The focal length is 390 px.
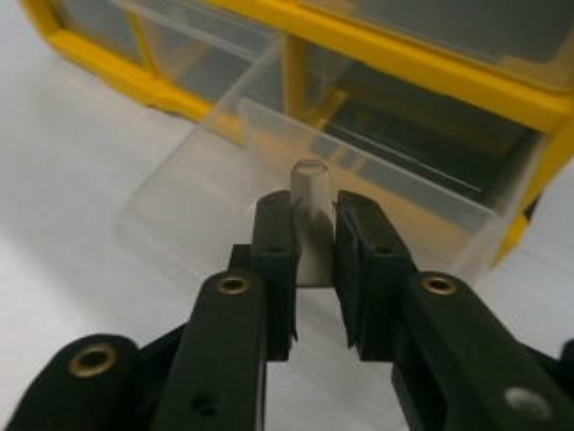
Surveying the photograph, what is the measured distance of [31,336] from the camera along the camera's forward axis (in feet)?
0.711

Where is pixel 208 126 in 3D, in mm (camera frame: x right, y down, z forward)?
(-32, -37, 162)

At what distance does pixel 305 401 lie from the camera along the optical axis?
0.643ft

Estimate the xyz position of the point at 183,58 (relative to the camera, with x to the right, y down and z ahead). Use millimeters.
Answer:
(-66, -100, 247)

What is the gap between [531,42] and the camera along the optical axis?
12.7 cm

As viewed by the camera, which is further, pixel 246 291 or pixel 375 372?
pixel 375 372

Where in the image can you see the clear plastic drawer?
(217,180)

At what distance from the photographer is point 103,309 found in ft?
0.734

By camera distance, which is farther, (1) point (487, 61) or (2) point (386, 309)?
(1) point (487, 61)

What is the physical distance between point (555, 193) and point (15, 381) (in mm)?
339

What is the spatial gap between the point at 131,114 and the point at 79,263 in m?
0.128

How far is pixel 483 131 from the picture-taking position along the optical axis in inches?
7.02

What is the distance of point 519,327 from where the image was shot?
0.211 m

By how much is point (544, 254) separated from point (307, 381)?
0.159 meters

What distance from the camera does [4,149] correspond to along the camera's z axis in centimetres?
29.1

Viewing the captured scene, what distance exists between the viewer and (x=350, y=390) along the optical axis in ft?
0.649

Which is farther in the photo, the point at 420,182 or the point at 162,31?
the point at 162,31

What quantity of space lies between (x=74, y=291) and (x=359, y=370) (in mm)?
170
